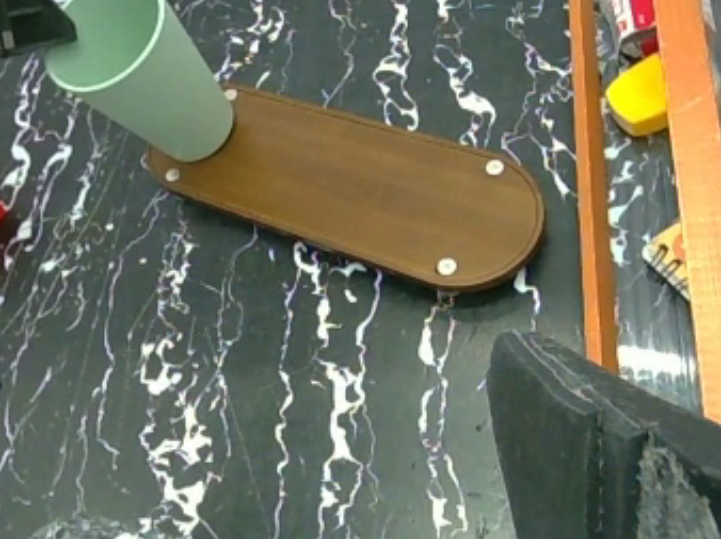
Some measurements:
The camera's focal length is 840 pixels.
Answer left or right: which side of the cup is the hand on in the photo?

Right.

If the gripper's fingertips can travel only 30 cm, is the wooden tray seen at (449, 216) within reach? Return a boolean.

False

Vertically in the frame, which direction is the wooden tray seen at (449, 216) from the cup: down or up?

Down.

